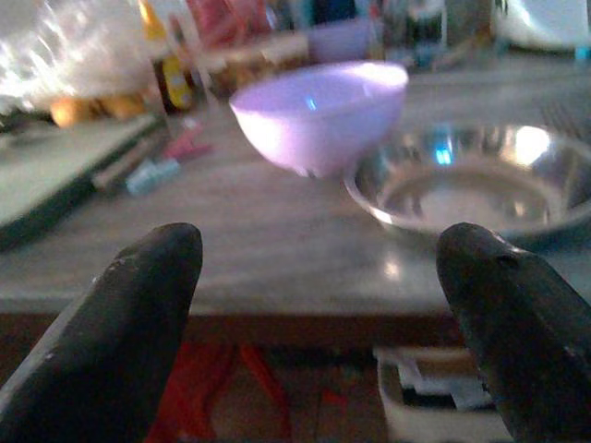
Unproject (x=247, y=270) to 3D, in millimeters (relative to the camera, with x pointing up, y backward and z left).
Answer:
(-29, -222, 33)

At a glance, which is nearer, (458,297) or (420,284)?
(458,297)

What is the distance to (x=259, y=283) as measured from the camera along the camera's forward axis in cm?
21.1

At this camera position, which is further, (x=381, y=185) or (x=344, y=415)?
(x=344, y=415)

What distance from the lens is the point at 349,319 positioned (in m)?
0.205

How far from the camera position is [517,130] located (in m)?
0.255

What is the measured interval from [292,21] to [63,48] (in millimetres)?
387

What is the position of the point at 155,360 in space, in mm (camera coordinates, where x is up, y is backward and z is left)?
(-25, -68, 27)

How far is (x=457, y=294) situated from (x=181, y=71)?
559 millimetres

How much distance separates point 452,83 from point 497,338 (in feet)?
1.519

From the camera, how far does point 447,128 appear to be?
27.1 cm

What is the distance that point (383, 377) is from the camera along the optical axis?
66.0 cm

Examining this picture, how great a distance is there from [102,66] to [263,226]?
1.302ft

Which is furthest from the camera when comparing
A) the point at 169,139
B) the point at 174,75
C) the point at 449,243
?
the point at 174,75

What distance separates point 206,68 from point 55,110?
0.723ft

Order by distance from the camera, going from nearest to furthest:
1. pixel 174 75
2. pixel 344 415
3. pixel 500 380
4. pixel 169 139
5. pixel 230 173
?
pixel 500 380 < pixel 230 173 < pixel 169 139 < pixel 174 75 < pixel 344 415

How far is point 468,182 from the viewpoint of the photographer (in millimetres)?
257

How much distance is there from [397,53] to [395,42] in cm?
7.1

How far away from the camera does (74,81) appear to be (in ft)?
1.616

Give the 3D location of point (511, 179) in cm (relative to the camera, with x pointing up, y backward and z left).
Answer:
(2.9, -24.9, -14.0)

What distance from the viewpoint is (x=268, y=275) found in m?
0.215

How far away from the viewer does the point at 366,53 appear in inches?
22.29

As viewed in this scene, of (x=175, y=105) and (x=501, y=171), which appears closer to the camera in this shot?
(x=501, y=171)
